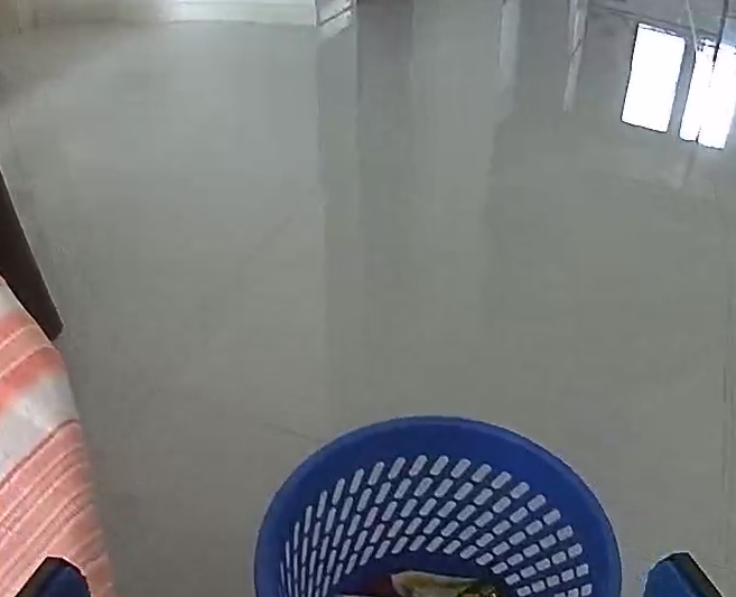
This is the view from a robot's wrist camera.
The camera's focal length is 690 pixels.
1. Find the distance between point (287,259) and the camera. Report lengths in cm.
114.1 centimeters
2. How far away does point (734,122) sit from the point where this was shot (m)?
1.752 meters
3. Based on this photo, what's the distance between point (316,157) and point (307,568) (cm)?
106.4 centimeters
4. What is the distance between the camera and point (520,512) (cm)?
53.5 centimeters
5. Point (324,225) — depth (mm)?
1226 millimeters
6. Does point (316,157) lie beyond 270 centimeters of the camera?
no
